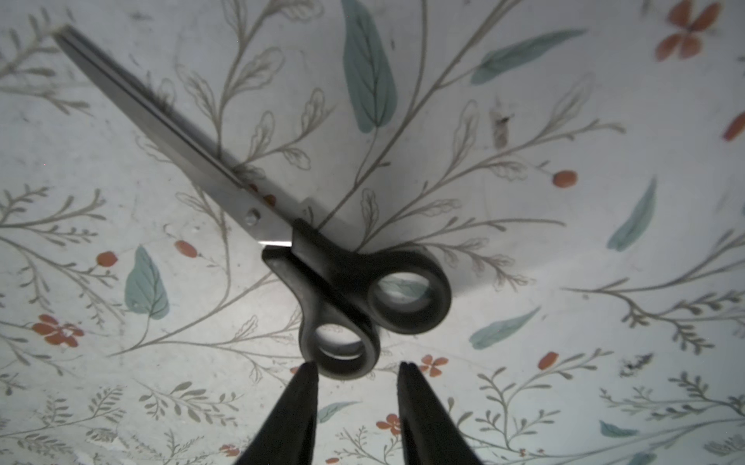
Operator: What is the forward (approach-axis) distance from the jaw tips to the dark-blue-handled scissors seen at 342,285? Use cm.
Robot: about 1.1cm
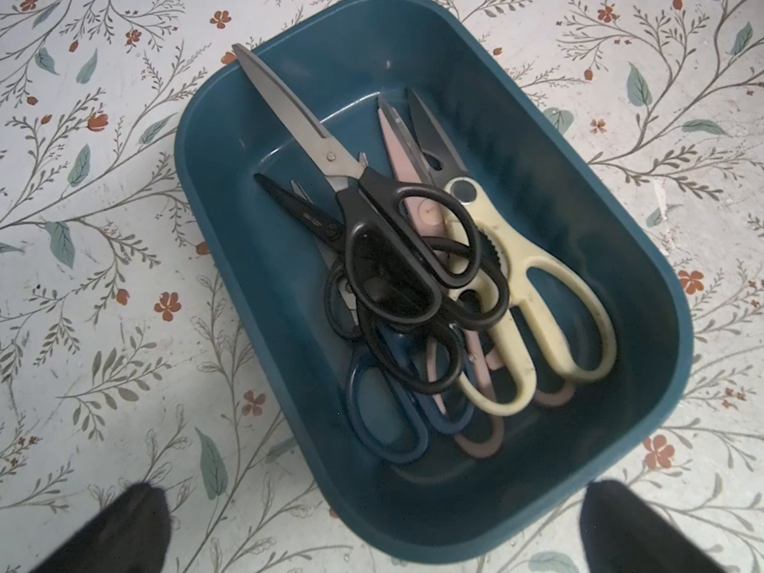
Operator: What is the forward (approach-axis) distance from the jaw tips to the cream-handled scissors seen at 524,256? Use cm.
Robot: about 14.6cm
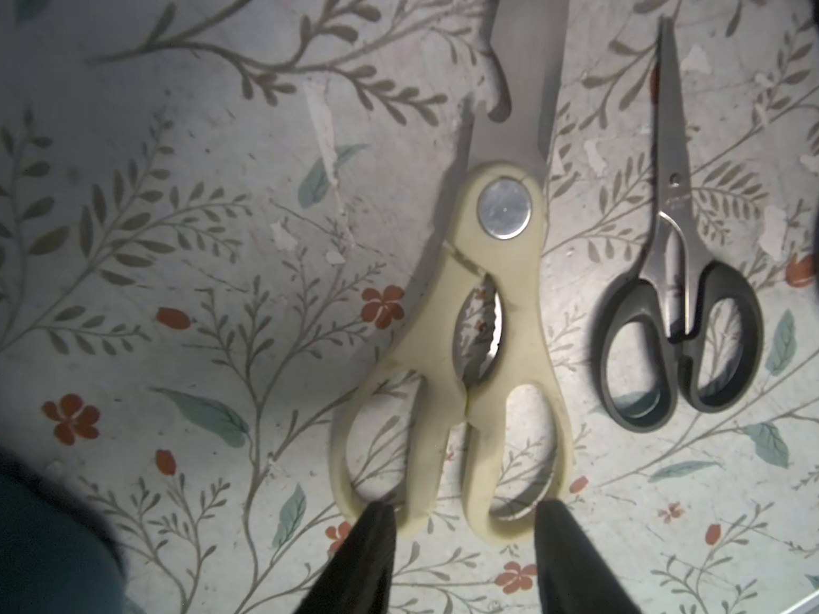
Operator: What is the forward (approach-axis) distance from the jaw tips to the cream-handled scissors seen at 494,239? Use cm.
Robot: about 4.2cm
